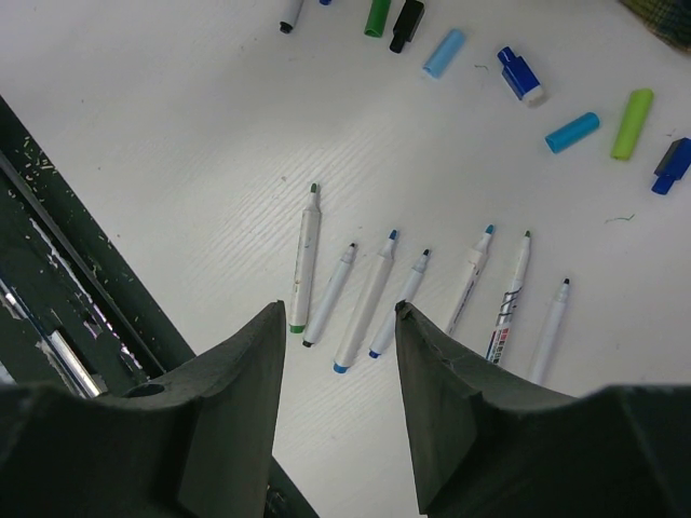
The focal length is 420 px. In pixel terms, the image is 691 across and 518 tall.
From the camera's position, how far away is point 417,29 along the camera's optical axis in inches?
11.48

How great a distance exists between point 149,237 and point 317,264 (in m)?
0.146

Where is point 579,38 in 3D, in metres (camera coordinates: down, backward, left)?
(-0.144, -0.270, -0.151)

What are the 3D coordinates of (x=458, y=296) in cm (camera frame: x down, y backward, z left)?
(2.5, -29.3, -7.8)

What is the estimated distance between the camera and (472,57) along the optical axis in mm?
285

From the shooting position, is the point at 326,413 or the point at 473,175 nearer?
the point at 473,175

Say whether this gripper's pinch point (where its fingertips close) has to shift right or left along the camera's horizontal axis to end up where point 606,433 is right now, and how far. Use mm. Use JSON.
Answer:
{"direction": "right", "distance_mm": 24}

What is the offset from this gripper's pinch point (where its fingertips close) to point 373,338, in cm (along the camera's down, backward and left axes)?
(4.1, -16.2, -2.2)

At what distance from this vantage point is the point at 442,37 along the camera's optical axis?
0.946 feet

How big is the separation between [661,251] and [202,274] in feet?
1.068

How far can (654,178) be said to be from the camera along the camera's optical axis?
0.265 m

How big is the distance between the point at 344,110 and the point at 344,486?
284 mm

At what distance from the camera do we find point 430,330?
11.3 cm

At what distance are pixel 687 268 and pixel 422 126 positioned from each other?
0.193 meters

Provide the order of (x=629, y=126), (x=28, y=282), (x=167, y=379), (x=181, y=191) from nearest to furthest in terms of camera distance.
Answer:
(x=167, y=379) → (x=629, y=126) → (x=181, y=191) → (x=28, y=282)

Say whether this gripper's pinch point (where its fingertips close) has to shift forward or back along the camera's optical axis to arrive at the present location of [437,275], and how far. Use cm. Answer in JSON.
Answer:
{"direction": "forward", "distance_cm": 14.8}

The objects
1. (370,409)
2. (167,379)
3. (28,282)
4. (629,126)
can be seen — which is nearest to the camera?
(167,379)

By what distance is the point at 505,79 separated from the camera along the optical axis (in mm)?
281

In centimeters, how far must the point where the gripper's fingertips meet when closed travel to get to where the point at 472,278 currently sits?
16.5

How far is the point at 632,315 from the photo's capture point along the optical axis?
0.895 ft

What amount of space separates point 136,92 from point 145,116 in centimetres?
2.1

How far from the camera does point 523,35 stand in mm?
277

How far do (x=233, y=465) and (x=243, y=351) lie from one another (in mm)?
27

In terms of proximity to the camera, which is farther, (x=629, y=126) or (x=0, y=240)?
(x=0, y=240)

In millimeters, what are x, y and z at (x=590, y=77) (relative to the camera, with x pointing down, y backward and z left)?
(-119, -270, -158)

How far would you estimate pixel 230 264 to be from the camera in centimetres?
33.3
